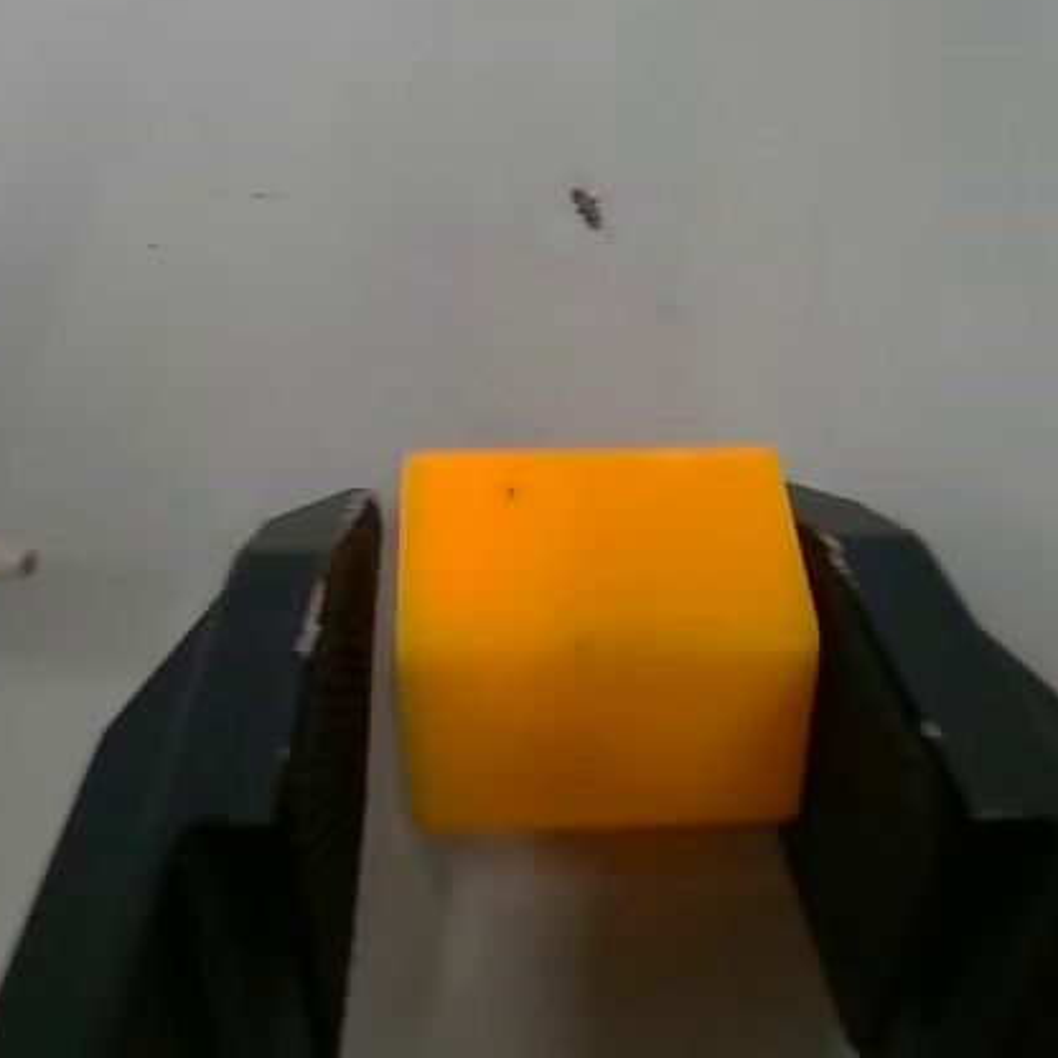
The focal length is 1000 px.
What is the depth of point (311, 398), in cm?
11.8
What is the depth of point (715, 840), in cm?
8.8
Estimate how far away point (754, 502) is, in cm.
8.0
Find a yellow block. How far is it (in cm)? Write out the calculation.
Pixel: (606, 629)
Edges: (395, 646), (817, 637)
Size in the image = sqrt((817 - 395)^2 + (646 - 637)^2) = 422 px
Real size: about 3.1 cm
Depth = focal length * real size / size in the image = 1000 * 3.1 / 422 = 7.3 cm
